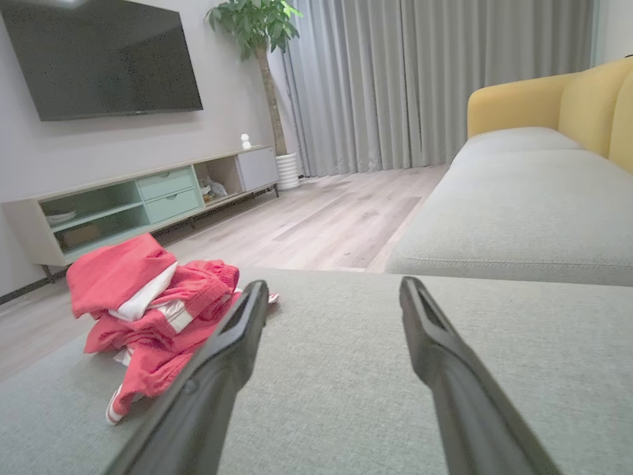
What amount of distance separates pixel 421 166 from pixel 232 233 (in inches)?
90.13

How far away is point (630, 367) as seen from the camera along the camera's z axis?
214mm

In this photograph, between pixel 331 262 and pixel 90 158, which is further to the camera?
pixel 90 158

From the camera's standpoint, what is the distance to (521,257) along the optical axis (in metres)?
0.508

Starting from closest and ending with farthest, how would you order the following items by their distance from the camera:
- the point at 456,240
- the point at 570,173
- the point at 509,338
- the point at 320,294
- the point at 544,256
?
the point at 509,338, the point at 320,294, the point at 544,256, the point at 456,240, the point at 570,173

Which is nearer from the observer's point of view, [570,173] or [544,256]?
[544,256]

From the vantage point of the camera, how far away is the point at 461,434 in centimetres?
5.7

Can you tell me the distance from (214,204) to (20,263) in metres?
1.222

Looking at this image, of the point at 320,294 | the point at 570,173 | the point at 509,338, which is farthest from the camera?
the point at 570,173

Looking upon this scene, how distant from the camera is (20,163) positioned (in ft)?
5.907

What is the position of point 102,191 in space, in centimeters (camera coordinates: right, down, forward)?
(-133.0, -28.2, 208.4)

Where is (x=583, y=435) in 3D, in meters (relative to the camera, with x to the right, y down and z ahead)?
(0.162, 0.120, 0.176)

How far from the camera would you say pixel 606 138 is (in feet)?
4.060

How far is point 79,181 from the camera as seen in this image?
206.0 cm

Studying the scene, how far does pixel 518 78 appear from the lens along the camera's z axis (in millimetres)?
2992

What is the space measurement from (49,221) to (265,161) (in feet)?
5.754

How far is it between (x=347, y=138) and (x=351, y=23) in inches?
44.63

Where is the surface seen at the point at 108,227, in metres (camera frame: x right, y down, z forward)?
(-1.321, -0.062, 2.114)

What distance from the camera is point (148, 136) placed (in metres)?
2.474

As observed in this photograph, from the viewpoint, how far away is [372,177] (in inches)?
139.50

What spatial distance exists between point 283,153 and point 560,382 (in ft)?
11.678

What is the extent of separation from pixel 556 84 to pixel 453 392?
2.839 meters

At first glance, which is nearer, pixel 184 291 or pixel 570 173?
pixel 184 291
